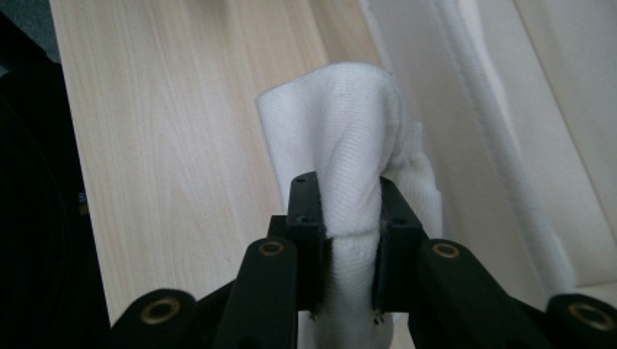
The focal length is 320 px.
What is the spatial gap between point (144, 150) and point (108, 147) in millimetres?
30

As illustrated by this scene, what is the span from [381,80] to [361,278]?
0.053 m

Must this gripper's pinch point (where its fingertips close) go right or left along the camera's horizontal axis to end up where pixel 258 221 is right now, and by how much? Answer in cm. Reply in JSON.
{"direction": "left", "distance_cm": 4.4}

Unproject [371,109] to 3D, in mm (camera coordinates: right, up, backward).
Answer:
(17, 17, -84)

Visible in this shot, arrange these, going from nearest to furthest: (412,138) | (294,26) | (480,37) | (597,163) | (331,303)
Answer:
(331,303) → (412,138) → (597,163) → (480,37) → (294,26)

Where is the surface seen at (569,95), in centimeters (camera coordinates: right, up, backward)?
(17.1, 5.2, -20.5)

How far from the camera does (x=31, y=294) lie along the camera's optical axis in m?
0.295

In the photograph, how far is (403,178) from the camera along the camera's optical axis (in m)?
0.102

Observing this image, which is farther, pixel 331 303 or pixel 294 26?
pixel 294 26

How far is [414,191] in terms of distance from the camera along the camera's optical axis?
10.2 centimetres

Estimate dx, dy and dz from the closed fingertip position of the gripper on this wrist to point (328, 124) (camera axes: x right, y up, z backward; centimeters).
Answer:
(-0.3, 2.0, 2.5)

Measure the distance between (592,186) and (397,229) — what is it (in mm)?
211

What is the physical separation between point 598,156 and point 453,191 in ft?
0.291

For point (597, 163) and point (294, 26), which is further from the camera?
point (294, 26)

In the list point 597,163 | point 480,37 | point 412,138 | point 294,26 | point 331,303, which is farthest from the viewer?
point 294,26

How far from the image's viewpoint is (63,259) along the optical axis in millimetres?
314

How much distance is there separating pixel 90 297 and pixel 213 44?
0.277 metres

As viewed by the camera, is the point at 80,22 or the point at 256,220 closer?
the point at 256,220

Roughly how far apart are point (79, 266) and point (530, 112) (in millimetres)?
420

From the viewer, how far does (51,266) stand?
1.007 ft

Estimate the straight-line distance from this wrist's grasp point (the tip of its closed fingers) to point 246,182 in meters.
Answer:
0.129

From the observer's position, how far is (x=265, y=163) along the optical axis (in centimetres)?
23.1

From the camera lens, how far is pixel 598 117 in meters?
0.190

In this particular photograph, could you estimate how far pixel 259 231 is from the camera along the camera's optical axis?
22.4 cm

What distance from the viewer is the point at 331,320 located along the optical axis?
0.079 metres

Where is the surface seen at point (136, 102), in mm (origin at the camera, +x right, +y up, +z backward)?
(-135, 56, -247)

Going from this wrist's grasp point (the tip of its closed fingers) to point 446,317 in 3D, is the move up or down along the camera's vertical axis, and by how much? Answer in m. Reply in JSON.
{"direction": "down", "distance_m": 0.017}
